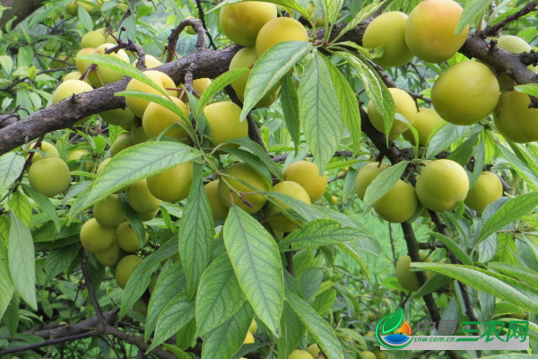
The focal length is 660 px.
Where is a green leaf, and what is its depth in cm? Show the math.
Location: (196, 232)
Edge pixels: (193, 297), (198, 164)
Apparent size = sqrt((198 - 193)^2 + (297 - 164)^2) = 133 px
Physical size: about 8.3 cm
Distance from the camera = focal length * physical size / apparent size = 660 * 8.3 / 133 = 41.2 cm
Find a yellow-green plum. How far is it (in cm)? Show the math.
Location: (465, 93)
Edge pixels: (435, 109), (495, 77)
Apparent size = sqrt((495 - 435)^2 + (109 - 77)^2) = 68 px
Physical size: about 4.6 cm
Distance from the camera = focal length * physical size / apparent size = 660 * 4.6 / 68 = 44.6 cm
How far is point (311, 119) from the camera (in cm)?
41.2
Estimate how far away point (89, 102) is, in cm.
50.3
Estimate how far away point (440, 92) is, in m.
0.458
